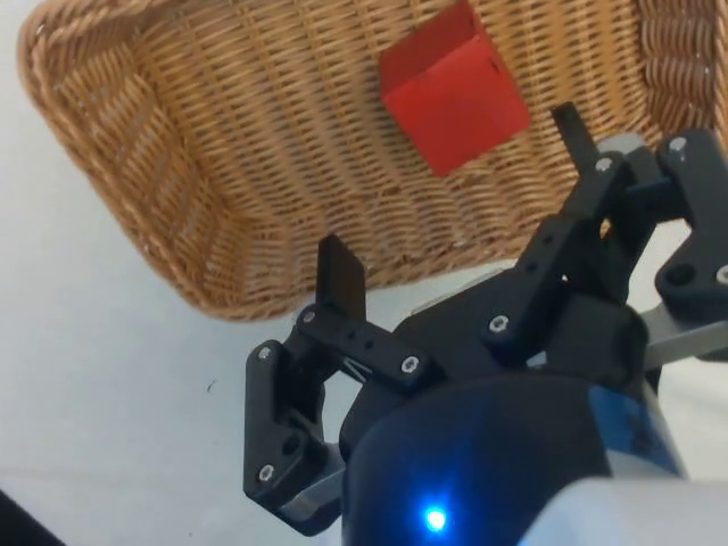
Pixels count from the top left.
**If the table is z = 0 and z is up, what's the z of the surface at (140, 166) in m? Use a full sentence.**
Relative to the table, the height of the surface at (140, 166) is 0.043 metres.

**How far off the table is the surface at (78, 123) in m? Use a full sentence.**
The surface at (78, 123) is 0.061 metres above the table.

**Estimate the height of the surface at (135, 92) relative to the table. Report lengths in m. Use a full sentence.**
Measured up from the table, the surface at (135, 92) is at 0.024 metres.

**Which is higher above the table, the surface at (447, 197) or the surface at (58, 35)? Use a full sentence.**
The one that's higher is the surface at (58, 35).

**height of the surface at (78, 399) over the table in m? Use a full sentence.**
Measured up from the table, the surface at (78, 399) is at 0.000 metres.

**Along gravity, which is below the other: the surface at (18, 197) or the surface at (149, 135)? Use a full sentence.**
Of the surface at (18, 197) and the surface at (149, 135), the surface at (18, 197) is lower.

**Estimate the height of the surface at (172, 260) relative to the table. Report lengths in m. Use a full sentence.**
Relative to the table, the height of the surface at (172, 260) is 0.060 metres.

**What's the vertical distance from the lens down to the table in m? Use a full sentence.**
The camera is 0.348 metres above the table.

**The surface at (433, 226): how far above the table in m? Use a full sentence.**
Relative to the table, the height of the surface at (433, 226) is 0.033 metres.

